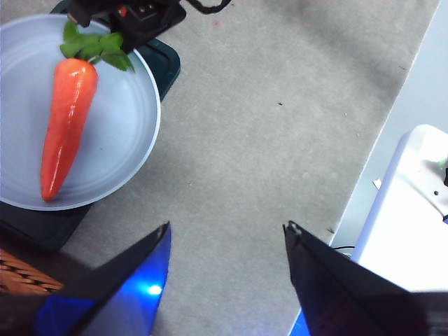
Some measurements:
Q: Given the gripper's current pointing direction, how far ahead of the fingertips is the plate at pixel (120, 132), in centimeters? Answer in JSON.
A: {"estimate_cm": 22.2}
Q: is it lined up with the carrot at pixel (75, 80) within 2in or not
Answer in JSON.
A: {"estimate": false}
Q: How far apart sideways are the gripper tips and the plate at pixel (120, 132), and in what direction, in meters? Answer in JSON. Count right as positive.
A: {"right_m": -0.118}
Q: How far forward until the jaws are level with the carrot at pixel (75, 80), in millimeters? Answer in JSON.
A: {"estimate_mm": 210}
